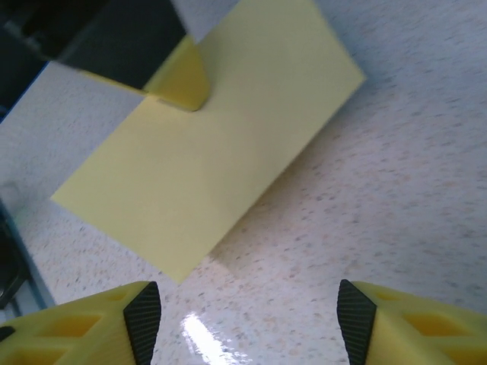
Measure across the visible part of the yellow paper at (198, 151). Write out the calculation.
Real size ≈ 18.2 cm
Opposite edges: (116, 239), (323, 19)
Size in pixels = sqrt((323 - 116)^2 + (239 - 19)^2) = 302 px
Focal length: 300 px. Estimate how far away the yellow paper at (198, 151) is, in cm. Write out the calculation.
Distance = focal length * real size / size in pixels = 300 * 18.2 / 302 = 18.1 cm
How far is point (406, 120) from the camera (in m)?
0.221
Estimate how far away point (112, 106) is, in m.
0.410
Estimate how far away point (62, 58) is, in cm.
12.1
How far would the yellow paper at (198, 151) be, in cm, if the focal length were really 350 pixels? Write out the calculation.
Distance = focal length * real size / size in pixels = 350 * 18.2 / 302 = 21.1 cm
